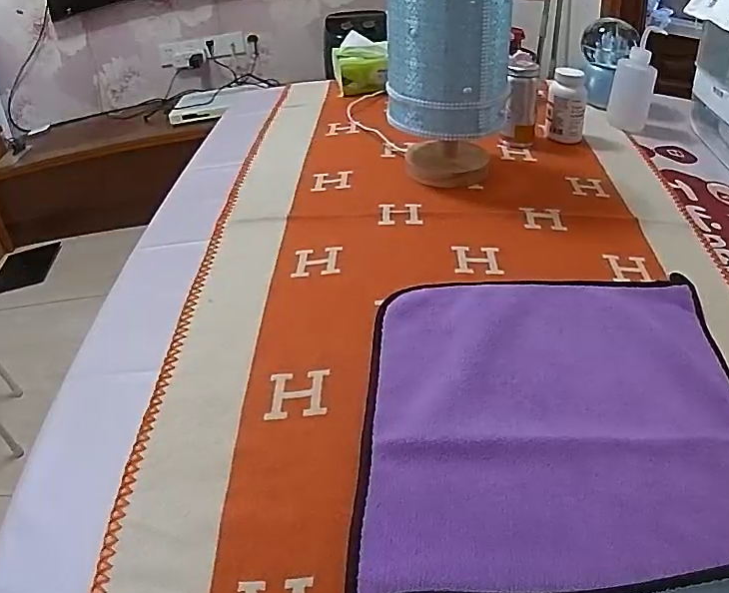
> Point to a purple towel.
(567, 438)
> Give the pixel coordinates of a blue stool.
I can't find the blue stool in this picture.
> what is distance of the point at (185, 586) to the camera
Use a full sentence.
The distance from the camera to the point at (185, 586) is 325 mm.
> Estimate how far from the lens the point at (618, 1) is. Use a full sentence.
From the viewpoint of this photo, the point at (618, 1) is 1509 mm away.
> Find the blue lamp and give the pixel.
(449, 59)
